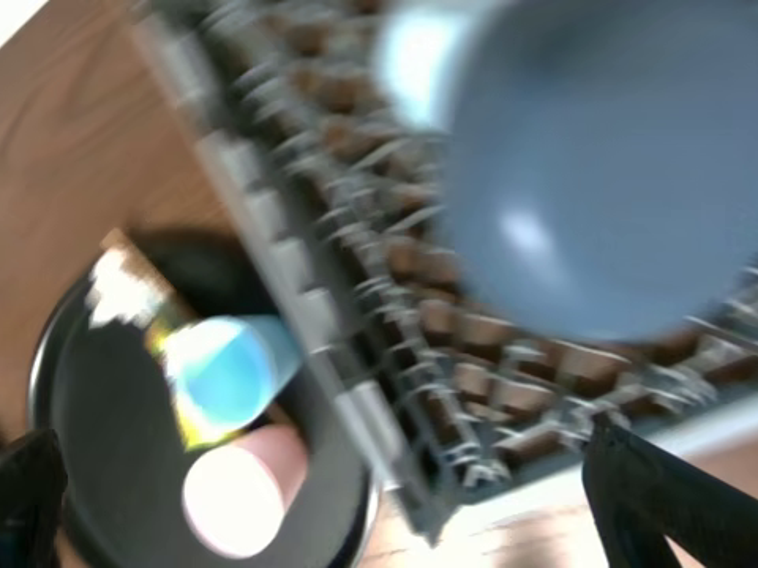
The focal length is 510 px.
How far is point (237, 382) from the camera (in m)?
0.393
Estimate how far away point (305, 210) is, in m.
0.407
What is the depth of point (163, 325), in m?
0.436
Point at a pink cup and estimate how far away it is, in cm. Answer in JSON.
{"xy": [245, 475], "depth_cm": 36.2}
